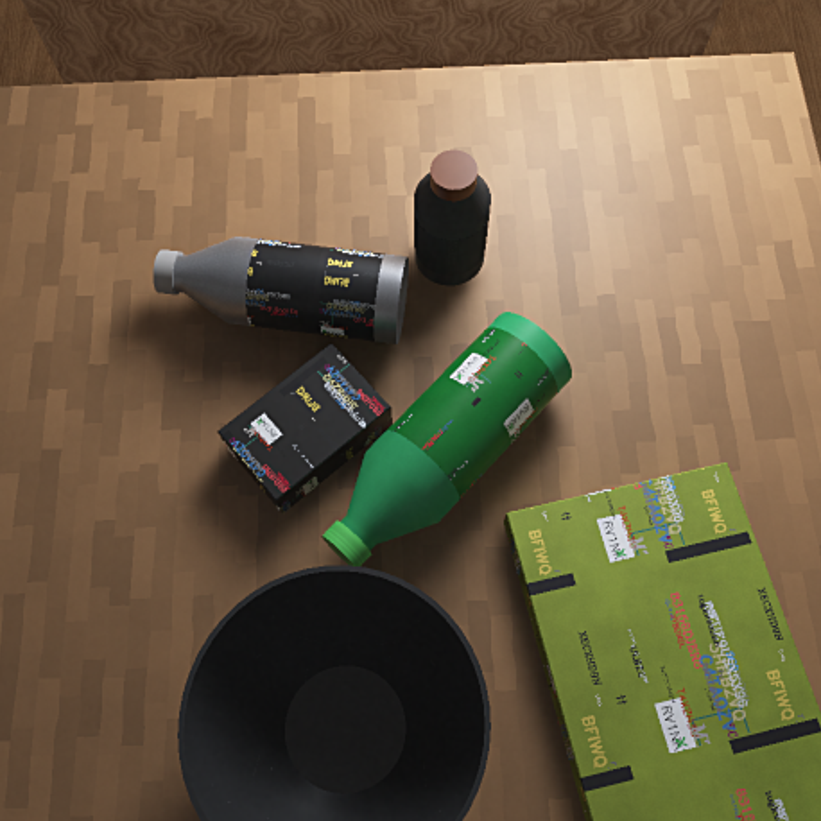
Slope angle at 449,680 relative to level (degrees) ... 59
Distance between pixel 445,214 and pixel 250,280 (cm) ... 14
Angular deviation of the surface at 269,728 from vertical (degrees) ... 47
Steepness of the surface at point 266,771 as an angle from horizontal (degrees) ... 47
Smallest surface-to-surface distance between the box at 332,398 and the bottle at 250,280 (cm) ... 1
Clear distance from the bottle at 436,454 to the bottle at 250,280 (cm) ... 4
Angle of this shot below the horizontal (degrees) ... 69
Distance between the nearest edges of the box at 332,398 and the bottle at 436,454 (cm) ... 1
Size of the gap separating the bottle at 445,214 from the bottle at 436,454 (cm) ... 5
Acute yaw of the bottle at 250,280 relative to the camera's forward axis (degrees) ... 80
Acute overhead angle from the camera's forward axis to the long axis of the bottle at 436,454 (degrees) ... 44
